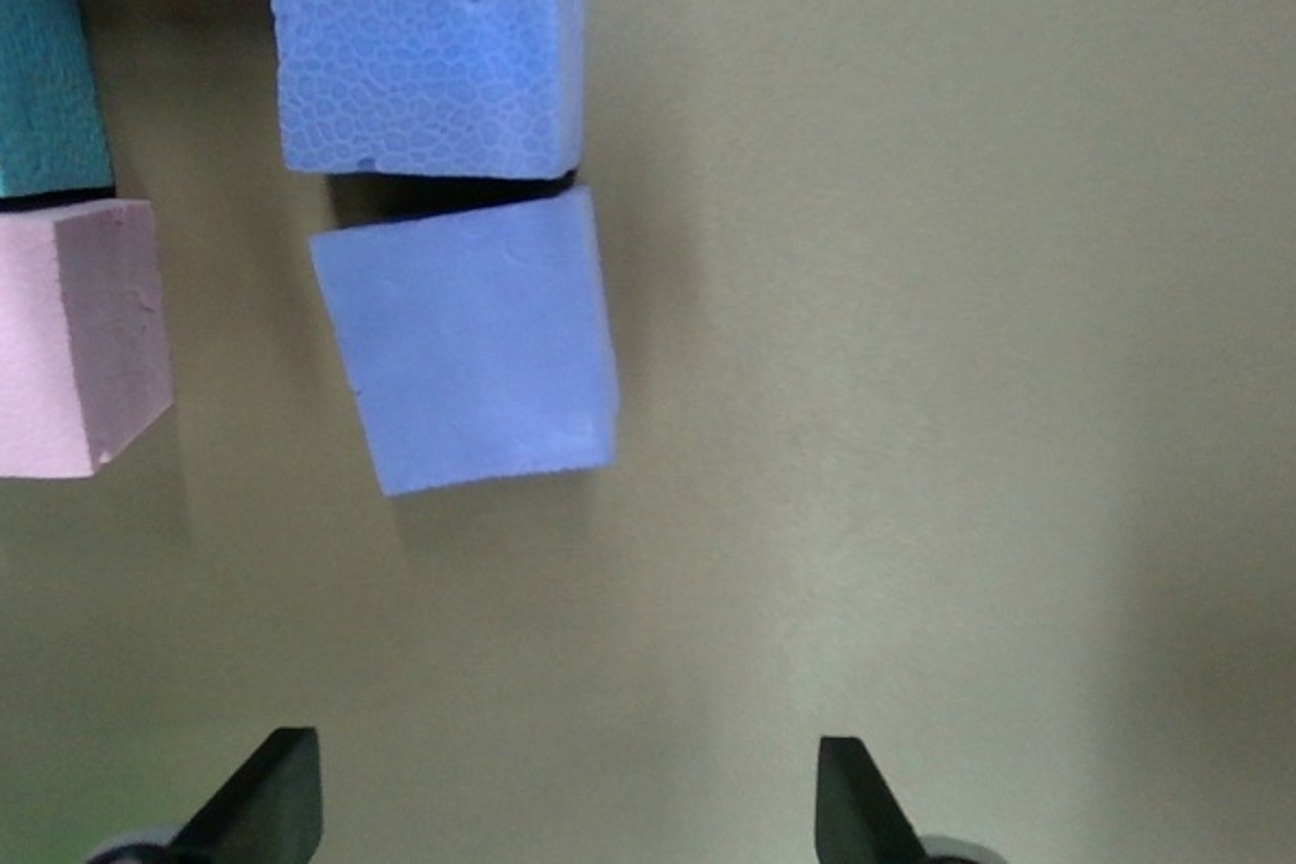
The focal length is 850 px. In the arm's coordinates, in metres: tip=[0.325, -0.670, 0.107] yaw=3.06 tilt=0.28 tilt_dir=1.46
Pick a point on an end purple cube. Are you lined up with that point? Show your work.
End purple cube: at (478, 343)
Where the gripper would land: (594, 531)
Gap right in the picture ≈ -0.021 m
Gap up in the picture ≈ 0.074 m
Picture right, in the arm's axes = (cos(yaw), sin(yaw)) = (cos(3.06), sin(3.06)) = (-0.997, 0.082)
Picture up, in the arm's axes = (-sin(yaw), cos(yaw)) = (-0.082, -0.997)
Move = gap right * picture right + gap up * picture up = -0.021 * (-0.997, 0.082) + 0.074 * (-0.082, -0.997) = (0.015, -0.075) m
Goal = tip + move = (0.325, -0.670) + (0.015, -0.075) = (0.340, -0.745) m
Distance to move = sqrt(0.015^2 + (-0.075)^2) = 0.076 m
Lined up (within 0.02 m)? 0.076 >= 0.02, so no
